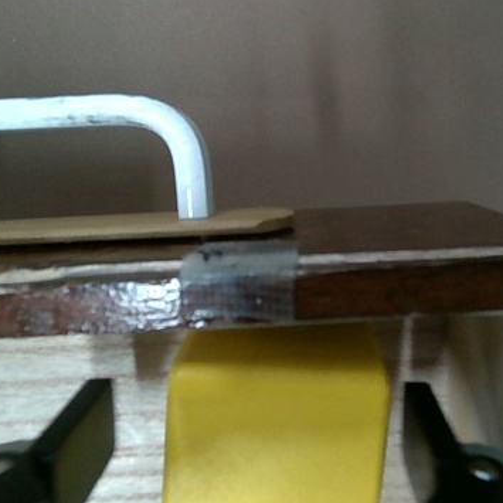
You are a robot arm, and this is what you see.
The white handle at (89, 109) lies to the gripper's left.
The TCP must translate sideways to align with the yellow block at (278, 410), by 6 mm to the right.
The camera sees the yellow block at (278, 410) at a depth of 123 mm.
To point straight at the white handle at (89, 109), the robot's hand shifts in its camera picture up.
